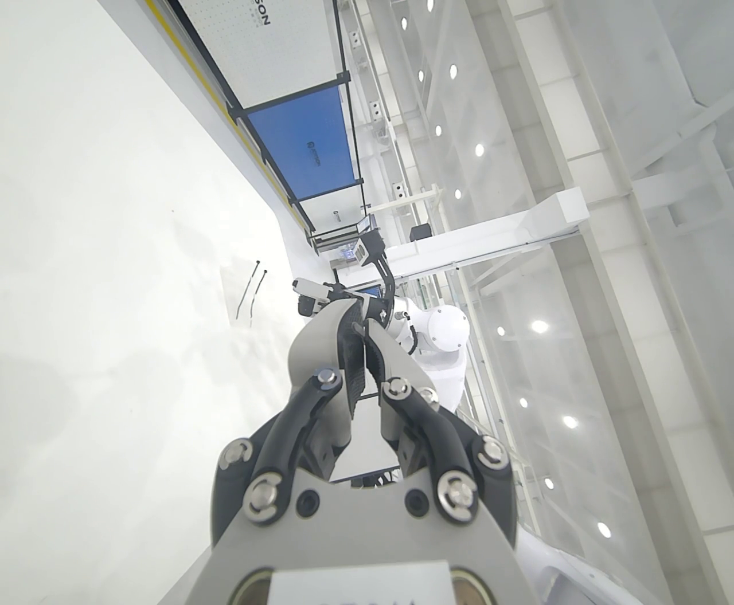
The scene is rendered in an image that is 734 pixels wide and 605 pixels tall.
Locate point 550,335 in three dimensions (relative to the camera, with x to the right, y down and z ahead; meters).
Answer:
(2.449, 0.211, 3.367)

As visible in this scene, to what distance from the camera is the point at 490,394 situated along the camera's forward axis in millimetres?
4853

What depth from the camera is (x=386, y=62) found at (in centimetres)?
477.6

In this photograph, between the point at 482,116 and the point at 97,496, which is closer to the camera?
the point at 97,496

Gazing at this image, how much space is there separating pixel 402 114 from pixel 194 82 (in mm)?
4680

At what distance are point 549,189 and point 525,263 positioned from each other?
953 mm

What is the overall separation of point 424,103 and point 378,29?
1.562 meters

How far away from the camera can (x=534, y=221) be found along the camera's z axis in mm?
2816

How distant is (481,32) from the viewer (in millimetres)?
3187

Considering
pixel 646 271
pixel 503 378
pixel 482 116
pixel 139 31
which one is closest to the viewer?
pixel 139 31

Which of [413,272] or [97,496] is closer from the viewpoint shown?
[97,496]

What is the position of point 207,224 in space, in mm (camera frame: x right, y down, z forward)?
(-232, -141, 385)

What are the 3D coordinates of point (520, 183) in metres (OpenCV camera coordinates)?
(1.970, -1.690, 3.210)

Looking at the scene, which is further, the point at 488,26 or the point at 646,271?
the point at 488,26

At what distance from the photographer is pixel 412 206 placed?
16.900ft

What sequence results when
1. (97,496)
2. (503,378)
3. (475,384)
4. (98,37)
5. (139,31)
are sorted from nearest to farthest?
(97,496) < (98,37) < (139,31) < (503,378) < (475,384)

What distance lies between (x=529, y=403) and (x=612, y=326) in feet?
6.176

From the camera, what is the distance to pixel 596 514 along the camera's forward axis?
3127 millimetres

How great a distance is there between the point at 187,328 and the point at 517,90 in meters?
4.311

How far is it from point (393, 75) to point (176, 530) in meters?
6.673

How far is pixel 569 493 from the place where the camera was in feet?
11.587

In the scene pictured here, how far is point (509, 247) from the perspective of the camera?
9.967 feet

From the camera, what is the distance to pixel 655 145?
2090 mm
